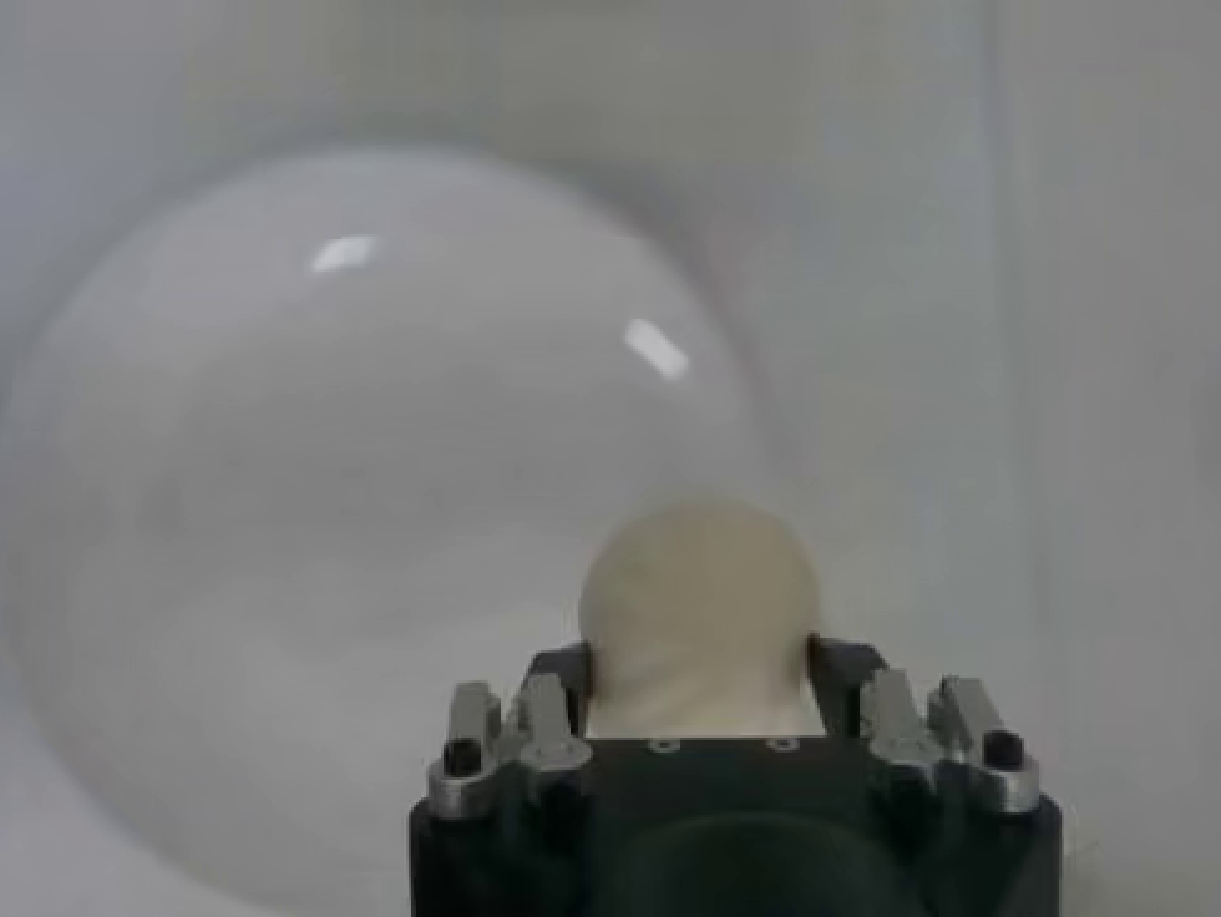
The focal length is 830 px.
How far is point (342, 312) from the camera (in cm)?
35.1
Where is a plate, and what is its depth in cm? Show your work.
Pixel: (237, 549)
Endpoints: (79, 776), (601, 210)
Size in the image = √((601 − 79)² + (776 − 210)²) = 770 px
Actual size ≈ 32.7 cm
Distance = focal length × actual size / size in the image = 830 × 32.7 / 770 = 35.2 cm
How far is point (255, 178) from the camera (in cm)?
34.8
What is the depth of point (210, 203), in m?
0.341
